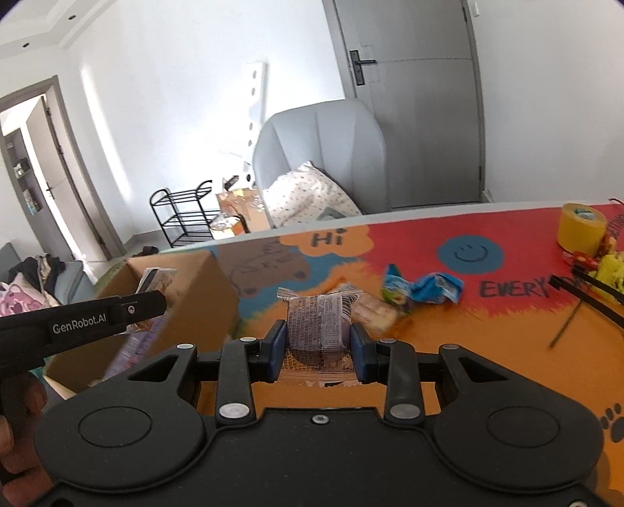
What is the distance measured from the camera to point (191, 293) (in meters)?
0.252

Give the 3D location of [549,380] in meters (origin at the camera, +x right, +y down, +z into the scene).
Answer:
(0.207, 0.111, 0.184)

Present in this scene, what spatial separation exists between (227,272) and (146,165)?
2.284 meters

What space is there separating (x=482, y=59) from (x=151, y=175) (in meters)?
2.631

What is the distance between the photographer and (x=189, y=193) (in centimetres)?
217.7

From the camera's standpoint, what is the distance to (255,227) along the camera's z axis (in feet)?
6.200

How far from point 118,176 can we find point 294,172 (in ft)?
7.493

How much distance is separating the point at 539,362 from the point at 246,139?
1911 mm

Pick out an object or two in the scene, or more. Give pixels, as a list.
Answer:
- squarish clear-wrapped cake (318, 324)

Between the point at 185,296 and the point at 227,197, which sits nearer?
the point at 185,296

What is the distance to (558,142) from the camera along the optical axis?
74.5cm

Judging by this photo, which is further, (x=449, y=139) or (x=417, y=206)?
(x=417, y=206)

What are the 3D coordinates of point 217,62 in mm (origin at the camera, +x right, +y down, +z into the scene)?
(-690, -1311, 1548)

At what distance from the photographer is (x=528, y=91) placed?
848mm

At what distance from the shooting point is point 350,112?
894 millimetres

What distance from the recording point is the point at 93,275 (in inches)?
91.47

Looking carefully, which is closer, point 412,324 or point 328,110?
point 412,324

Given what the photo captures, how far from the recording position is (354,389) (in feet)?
0.792
